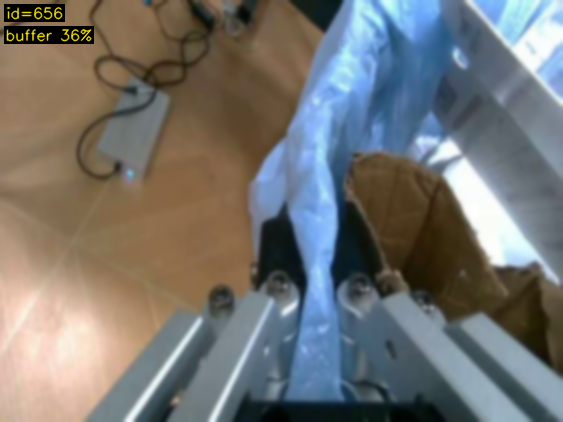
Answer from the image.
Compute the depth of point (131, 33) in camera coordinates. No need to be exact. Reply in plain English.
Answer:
Point (131, 33) sits 107 centimetres from the camera.
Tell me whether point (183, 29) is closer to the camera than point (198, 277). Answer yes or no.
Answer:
no
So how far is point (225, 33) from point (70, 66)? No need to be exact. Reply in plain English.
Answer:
A string stretched from point (225, 33) to point (70, 66) would measure 63 centimetres.
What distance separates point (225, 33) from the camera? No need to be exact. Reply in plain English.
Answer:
Point (225, 33) sits 130 centimetres from the camera.
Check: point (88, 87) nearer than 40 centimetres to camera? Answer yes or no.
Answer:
no
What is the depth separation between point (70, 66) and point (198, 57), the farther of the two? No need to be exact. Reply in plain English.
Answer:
The camera's distance to point (198, 57) is greater than its distance to point (70, 66) by 26 centimetres.
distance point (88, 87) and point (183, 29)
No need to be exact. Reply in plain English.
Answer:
The segment joining point (88, 87) and point (183, 29) has a length of 45 centimetres.
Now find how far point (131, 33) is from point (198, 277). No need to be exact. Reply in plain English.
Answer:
Point (198, 277) and point (131, 33) are 75 centimetres apart.
